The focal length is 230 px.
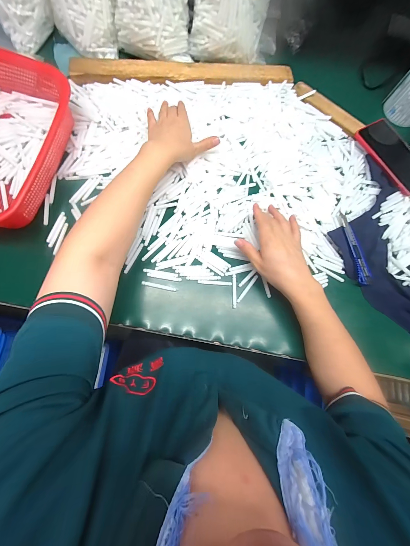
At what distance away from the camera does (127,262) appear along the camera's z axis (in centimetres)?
39.5

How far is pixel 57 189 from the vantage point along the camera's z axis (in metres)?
0.421

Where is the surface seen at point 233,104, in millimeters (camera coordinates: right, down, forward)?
(59, -345, 475)

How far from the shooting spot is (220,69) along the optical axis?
0.479 meters

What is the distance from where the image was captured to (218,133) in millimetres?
458

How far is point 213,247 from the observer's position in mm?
414

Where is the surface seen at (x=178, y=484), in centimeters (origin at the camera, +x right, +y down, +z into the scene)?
(-1.7, 13.8, 15.1)

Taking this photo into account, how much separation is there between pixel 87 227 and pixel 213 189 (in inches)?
9.74

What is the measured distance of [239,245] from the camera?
0.379 m

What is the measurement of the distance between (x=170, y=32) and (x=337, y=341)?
617 millimetres

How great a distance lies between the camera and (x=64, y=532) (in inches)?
5.02

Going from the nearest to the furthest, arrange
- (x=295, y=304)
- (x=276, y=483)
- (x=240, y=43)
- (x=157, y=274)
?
(x=276, y=483), (x=295, y=304), (x=157, y=274), (x=240, y=43)

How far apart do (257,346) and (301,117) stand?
46.3 cm

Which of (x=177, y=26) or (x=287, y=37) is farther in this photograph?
(x=287, y=37)

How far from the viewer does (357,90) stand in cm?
52.9

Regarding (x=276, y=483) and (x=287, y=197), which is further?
(x=287, y=197)

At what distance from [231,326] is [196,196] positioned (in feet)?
0.797

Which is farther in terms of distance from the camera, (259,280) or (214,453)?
(259,280)

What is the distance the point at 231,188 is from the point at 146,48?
32.4cm

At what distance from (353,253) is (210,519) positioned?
0.423 metres

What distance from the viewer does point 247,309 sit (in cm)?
39.5

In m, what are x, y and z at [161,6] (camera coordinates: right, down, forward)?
(-0.075, -0.456, 0.397)

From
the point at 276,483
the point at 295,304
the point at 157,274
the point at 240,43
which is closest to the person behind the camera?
the point at 276,483
